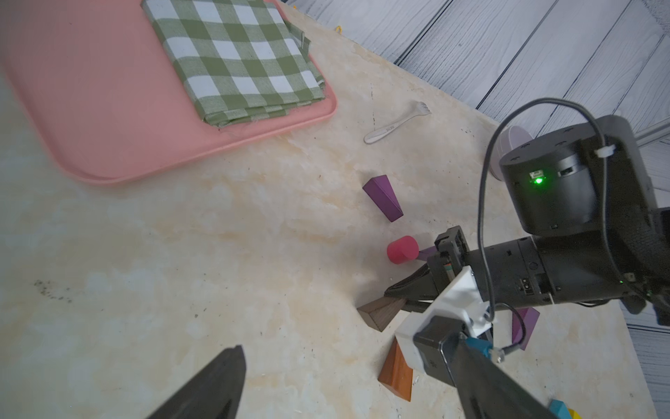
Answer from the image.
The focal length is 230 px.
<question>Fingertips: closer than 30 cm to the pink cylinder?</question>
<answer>yep</answer>
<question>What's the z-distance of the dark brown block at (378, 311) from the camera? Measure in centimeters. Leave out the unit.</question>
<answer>25.6</answer>
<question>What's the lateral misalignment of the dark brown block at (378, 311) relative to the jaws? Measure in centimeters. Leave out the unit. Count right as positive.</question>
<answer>+3.8</answer>
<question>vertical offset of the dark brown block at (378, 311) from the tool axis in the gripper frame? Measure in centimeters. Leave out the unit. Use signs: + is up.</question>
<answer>-11.0</answer>
